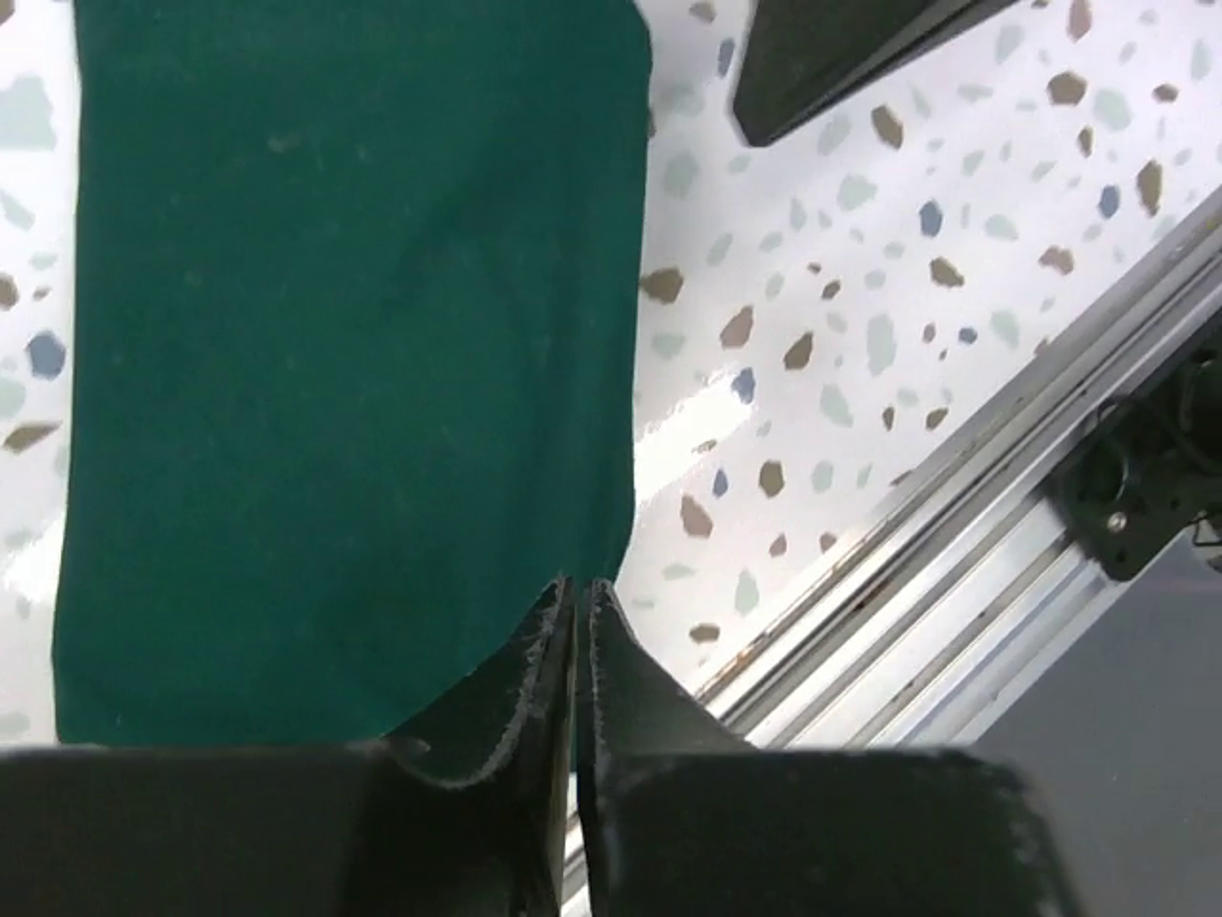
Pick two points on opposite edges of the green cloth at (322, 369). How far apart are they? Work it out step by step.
Physical size ≈ 20.5 cm
Endpoints: (77, 361), (631, 381)
Apparent size = √((631 - 77)² + (381 - 361)²) = 554 px
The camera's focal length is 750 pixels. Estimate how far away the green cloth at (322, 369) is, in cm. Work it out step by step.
Depth = focal length · physical size / apparent size = 750 · 20.5 / 554 = 27.8 cm
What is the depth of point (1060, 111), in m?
0.353
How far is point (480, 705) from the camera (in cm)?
8.4
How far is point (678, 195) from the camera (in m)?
0.313
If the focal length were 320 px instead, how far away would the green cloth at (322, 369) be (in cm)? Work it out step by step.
Depth = focal length · physical size / apparent size = 320 · 20.5 / 554 = 11.8 cm
